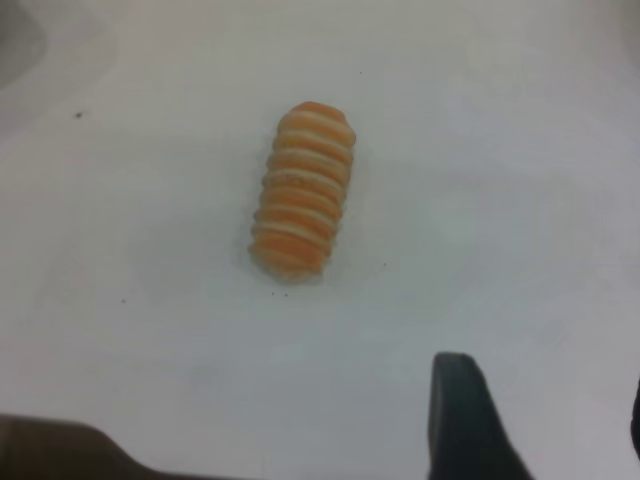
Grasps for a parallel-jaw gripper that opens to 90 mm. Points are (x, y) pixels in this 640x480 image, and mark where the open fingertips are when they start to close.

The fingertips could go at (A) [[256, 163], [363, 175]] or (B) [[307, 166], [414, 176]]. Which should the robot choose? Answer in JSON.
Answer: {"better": "A", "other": "finger_hits_object"}

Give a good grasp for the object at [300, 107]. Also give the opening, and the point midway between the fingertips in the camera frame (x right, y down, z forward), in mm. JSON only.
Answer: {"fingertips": [[250, 183], [357, 203]], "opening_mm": 84, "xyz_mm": [-8, -40, 470]}

